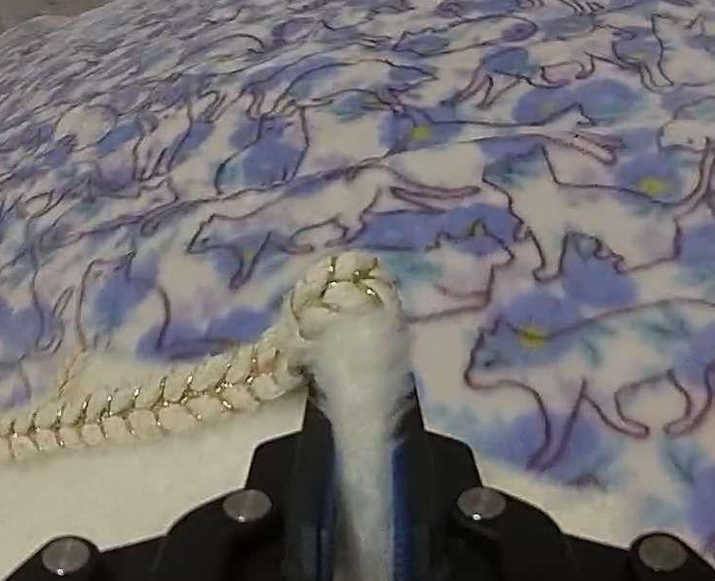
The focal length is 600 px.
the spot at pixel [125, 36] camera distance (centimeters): 70.6
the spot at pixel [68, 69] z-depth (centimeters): 68.7
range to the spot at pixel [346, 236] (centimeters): 33.0
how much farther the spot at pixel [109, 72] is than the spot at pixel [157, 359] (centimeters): 30.9
